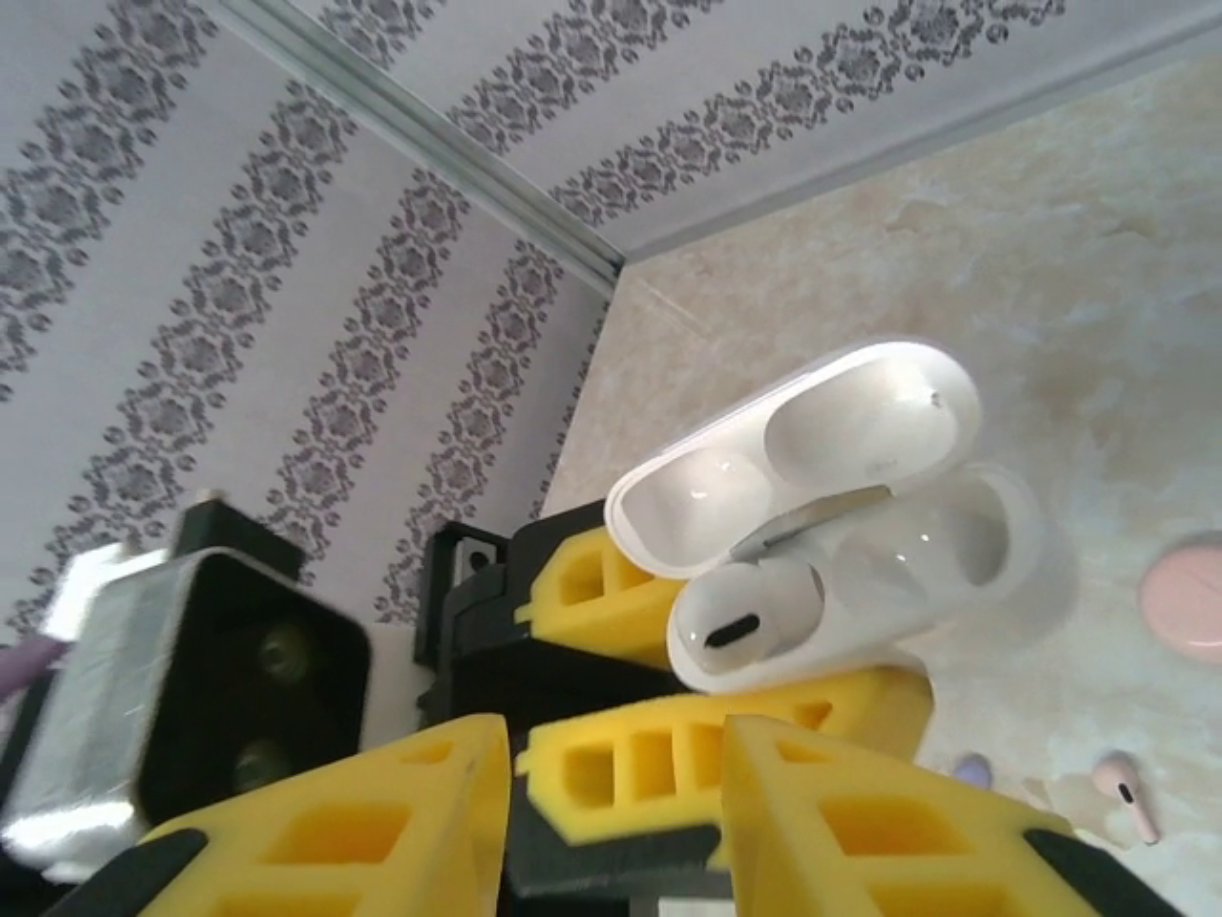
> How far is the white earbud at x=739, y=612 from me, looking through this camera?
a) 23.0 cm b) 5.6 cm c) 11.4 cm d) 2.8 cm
c
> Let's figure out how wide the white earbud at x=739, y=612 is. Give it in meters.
0.015 m
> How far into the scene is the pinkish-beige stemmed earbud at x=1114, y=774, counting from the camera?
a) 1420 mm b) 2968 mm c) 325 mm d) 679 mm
c
